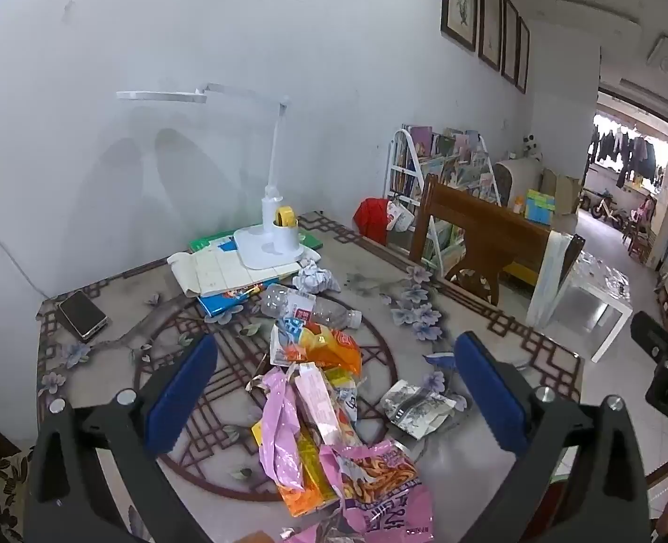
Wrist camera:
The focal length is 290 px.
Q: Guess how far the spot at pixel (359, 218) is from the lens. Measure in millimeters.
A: 1129mm
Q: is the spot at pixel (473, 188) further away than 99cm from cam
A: Yes
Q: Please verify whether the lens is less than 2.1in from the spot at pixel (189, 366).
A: No
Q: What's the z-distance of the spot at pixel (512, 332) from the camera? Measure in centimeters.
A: 50.0cm
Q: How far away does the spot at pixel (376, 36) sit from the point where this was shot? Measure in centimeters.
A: 76.3cm
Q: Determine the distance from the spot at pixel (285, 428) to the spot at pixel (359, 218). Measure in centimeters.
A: 95.5cm
